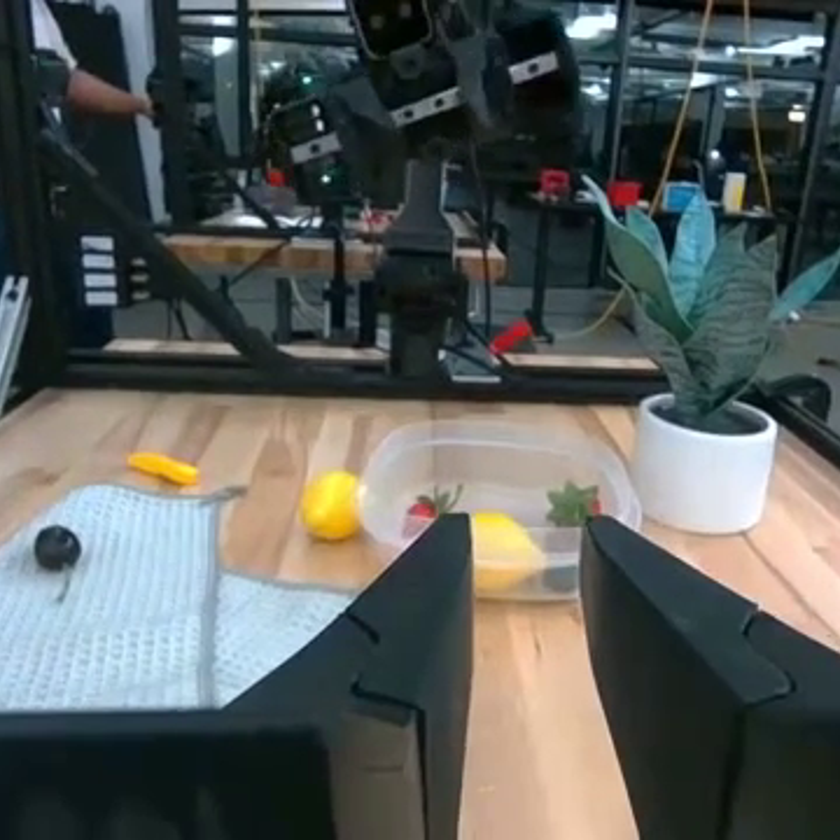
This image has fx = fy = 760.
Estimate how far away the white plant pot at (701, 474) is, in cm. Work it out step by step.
Real size ≈ 9.3 cm
Edges: (633, 457), (769, 475)
Size in pixels = √((769 - 633)² + (475 - 457)²) = 137 px
Distance from the camera = focal length × real size / size in pixels = 760 × 9.3 / 137 = 51.6 cm
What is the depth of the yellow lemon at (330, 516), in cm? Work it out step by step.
Real size ≈ 4.2 cm
Edges: (330, 472), (330, 540)
Size in pixels = 540 - 472 = 68 px
Distance from the camera = focal length × real size / size in pixels = 760 × 4.2 / 68 = 46.9 cm
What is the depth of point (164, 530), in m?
0.475
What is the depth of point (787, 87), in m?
4.186
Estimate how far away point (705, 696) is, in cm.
6.8
